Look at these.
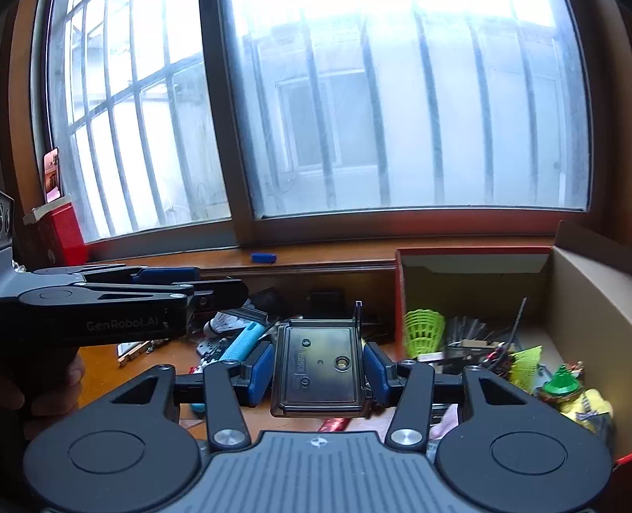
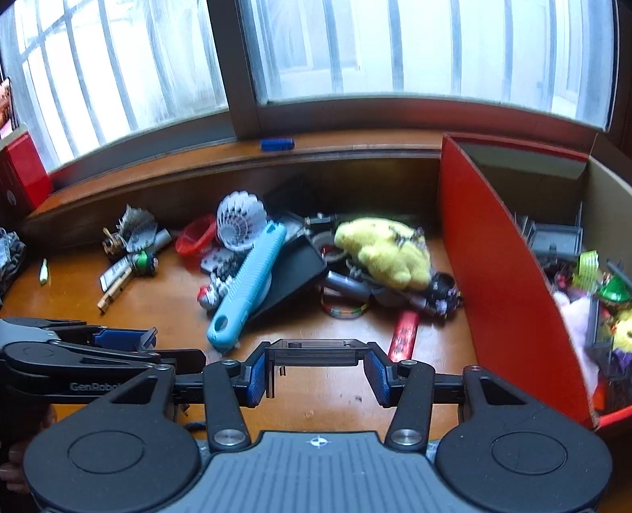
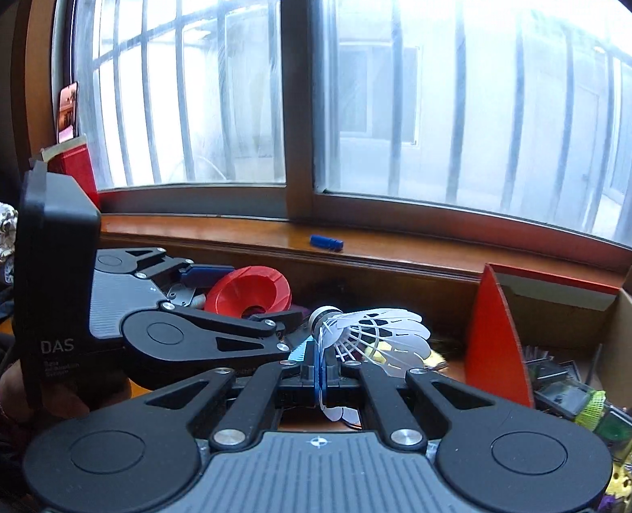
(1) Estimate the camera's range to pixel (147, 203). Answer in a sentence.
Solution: Relative to the camera, pixel (147, 203) sits at a depth of 60.8cm.
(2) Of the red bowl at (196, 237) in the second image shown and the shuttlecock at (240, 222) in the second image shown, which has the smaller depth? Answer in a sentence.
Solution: The nearer to the camera, of the red bowl at (196, 237) in the second image shown and the shuttlecock at (240, 222) in the second image shown, is the shuttlecock.
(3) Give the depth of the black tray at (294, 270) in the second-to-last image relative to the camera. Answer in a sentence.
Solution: The distance from the camera to the black tray at (294, 270) in the second-to-last image is 29.9cm.
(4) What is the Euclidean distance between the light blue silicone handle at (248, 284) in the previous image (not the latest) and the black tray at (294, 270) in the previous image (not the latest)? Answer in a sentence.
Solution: A straight line from the light blue silicone handle at (248, 284) in the previous image (not the latest) to the black tray at (294, 270) in the previous image (not the latest) would be 4.8cm long.
